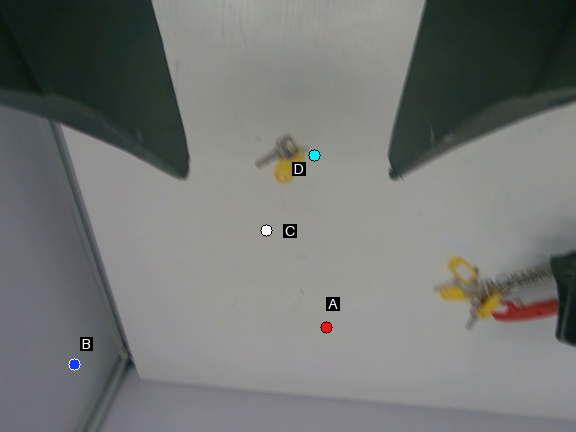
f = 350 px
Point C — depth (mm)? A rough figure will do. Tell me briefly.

About 451mm from the camera.

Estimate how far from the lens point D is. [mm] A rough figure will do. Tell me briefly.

Looks like 387mm.

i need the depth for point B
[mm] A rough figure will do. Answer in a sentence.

It's roughly 553mm from the lens.

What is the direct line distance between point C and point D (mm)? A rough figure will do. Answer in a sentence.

My estimate is 121mm.

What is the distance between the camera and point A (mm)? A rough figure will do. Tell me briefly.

About 553mm.

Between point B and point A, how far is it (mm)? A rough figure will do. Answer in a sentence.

I'd say 405mm.

